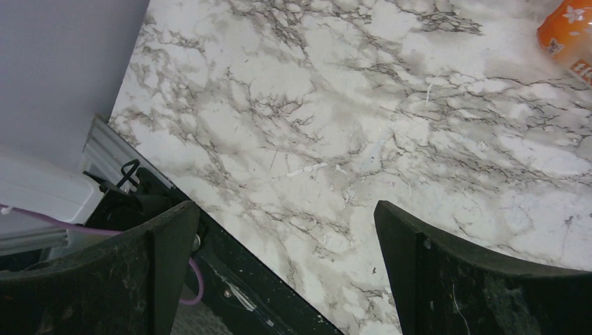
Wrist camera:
### Tell me how far it is between the point at <553, 287> and the point at <366, 224>.
Options: 4.1 cm | 32.6 cm | 8.1 cm | 16.3 cm
32.6 cm

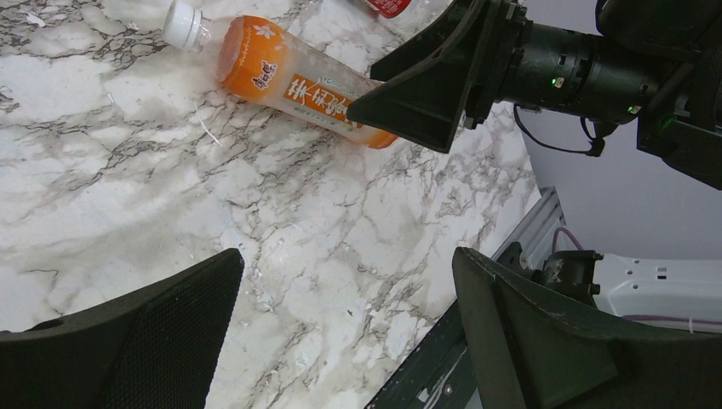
### Tell me how far it is between the point at <286, 161> and the point at <446, 200>.
Options: 46.7 cm | 25.3 cm
25.3 cm

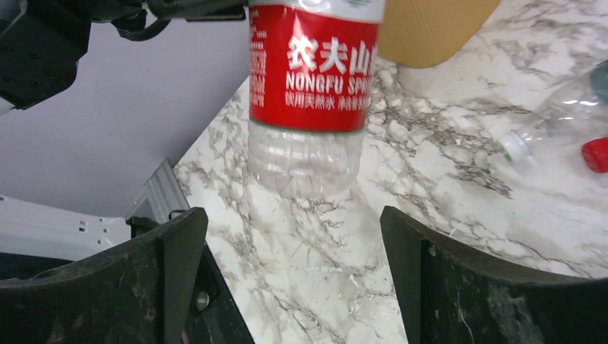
### Tell me how far it is between the point at <295, 313> and the point at <366, 273>.
Options: 7.2 cm | 19.4 cm | 11.9 cm
11.9 cm

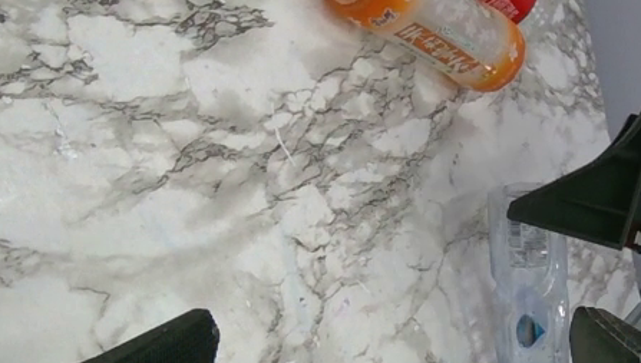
### Tell me how far it is between the point at <0, 10> and the point at <144, 319>.
Options: 21.4 cm | 14.8 cm | 31.0 cm
14.8 cm

